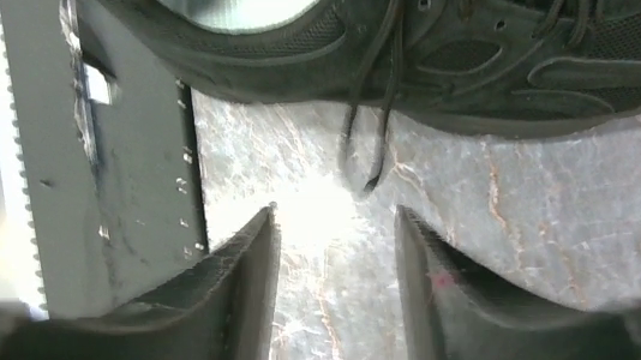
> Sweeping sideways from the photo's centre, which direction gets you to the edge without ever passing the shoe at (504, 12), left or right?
Left
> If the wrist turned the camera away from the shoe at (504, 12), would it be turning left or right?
Left
